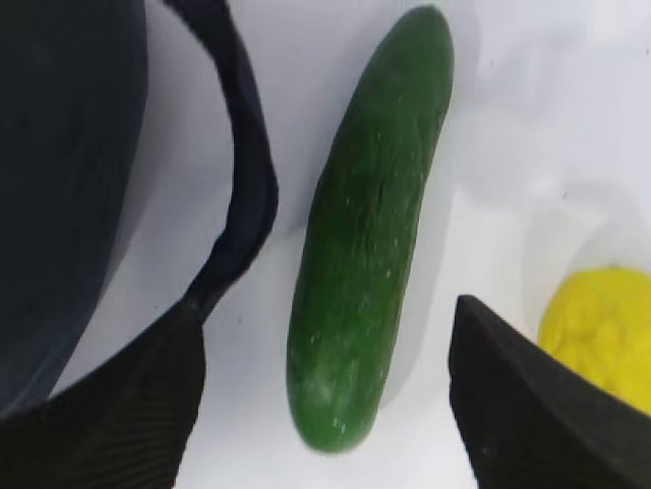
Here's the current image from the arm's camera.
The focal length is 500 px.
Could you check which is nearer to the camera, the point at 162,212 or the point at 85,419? That would be the point at 85,419.
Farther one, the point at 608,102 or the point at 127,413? The point at 608,102 is further away.
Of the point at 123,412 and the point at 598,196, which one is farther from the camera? The point at 598,196 is further.
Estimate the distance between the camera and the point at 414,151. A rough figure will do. The camera is 19 cm from the point at 414,151.
